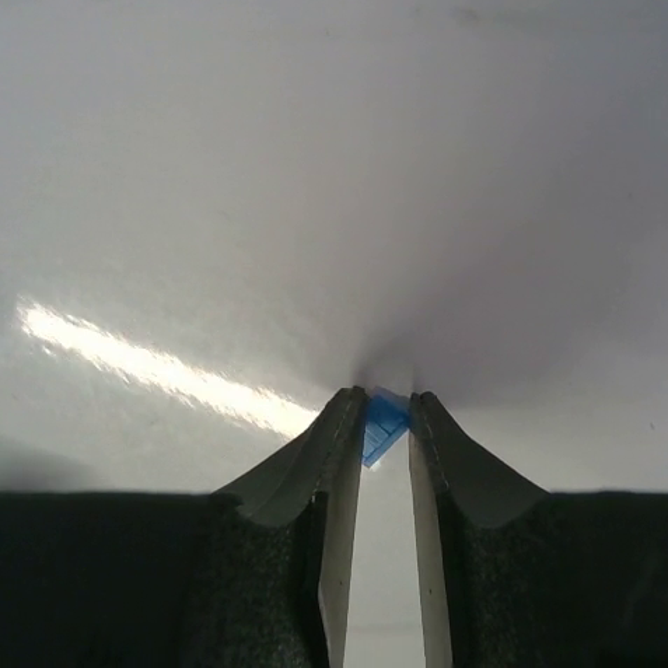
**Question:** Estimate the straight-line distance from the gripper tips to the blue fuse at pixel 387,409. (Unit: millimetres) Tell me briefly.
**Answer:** Estimated at 4 millimetres.

